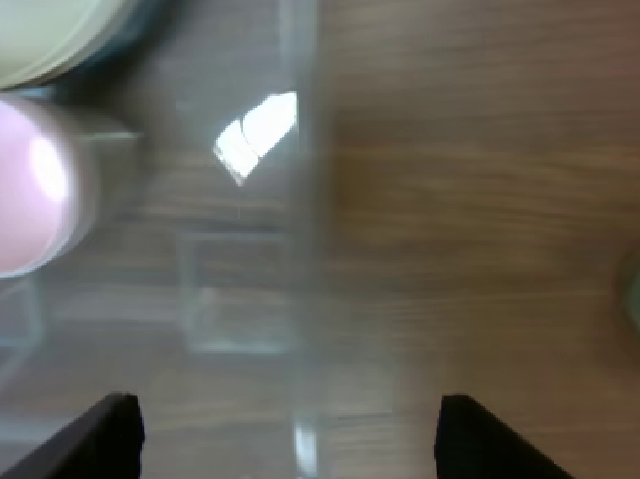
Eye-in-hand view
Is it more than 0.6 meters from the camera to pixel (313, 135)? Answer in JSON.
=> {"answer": false}
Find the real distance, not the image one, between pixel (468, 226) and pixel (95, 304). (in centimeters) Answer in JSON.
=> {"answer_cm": 23.4}
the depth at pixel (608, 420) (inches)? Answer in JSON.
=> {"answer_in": 13.6}
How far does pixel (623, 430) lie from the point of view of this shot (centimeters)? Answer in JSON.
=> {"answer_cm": 34.6}
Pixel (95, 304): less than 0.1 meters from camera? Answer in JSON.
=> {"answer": false}
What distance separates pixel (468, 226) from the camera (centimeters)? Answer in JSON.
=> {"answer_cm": 31.8}
